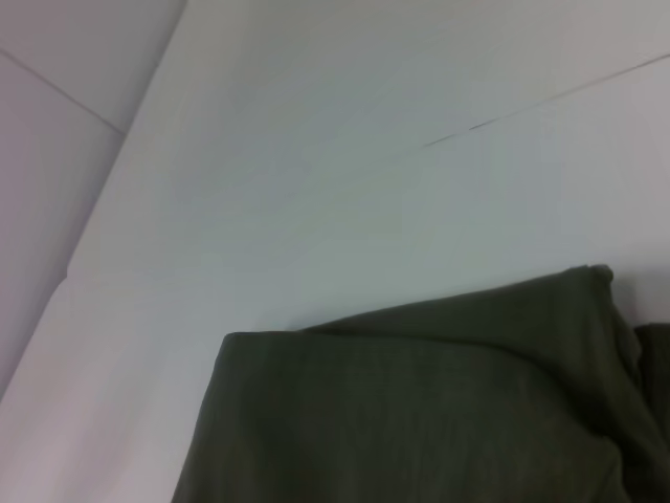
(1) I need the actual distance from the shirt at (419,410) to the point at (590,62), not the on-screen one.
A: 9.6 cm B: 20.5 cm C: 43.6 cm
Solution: B
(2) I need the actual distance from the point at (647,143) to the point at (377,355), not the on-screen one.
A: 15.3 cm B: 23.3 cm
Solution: A
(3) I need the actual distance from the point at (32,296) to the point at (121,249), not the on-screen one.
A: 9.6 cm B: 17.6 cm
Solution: B
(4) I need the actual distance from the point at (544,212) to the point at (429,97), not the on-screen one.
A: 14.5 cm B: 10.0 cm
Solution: A
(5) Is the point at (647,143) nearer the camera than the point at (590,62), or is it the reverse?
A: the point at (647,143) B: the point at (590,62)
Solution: A
